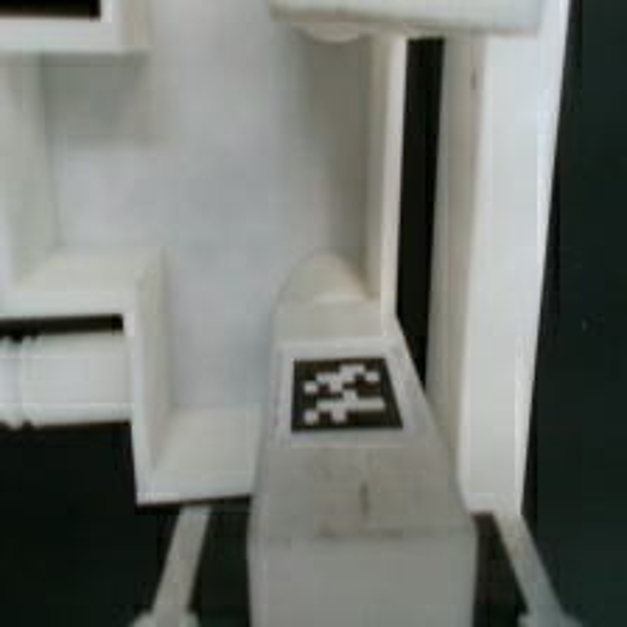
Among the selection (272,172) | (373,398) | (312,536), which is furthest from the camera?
(272,172)

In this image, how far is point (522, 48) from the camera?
0.362ft

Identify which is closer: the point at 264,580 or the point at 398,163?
the point at 264,580

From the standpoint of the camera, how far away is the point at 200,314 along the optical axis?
0.466 feet

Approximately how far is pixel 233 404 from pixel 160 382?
0.024m

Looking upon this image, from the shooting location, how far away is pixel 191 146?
133 millimetres

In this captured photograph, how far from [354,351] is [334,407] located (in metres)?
0.015

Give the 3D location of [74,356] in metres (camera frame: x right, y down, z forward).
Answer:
(-0.068, 0.008, 0.124)

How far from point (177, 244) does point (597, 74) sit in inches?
5.37

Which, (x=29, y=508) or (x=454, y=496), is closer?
(x=454, y=496)

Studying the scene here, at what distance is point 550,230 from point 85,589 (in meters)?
0.176

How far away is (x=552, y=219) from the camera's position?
0.148 m

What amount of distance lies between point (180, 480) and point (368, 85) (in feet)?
0.281

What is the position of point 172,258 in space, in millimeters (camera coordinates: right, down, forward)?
(-46, -9, 139)

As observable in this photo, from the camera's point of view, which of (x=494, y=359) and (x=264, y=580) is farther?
(x=494, y=359)

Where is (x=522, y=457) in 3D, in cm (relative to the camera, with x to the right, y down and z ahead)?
(5.8, 2.4, 12.7)

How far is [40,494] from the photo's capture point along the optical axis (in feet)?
0.495

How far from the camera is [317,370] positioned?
8.9cm

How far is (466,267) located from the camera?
11.8cm

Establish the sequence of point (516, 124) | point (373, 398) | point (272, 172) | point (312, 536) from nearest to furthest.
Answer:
point (312, 536) → point (373, 398) → point (516, 124) → point (272, 172)

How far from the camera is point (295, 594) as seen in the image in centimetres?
6.1

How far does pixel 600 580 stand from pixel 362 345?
14.2 cm

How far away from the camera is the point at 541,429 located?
0.531 ft
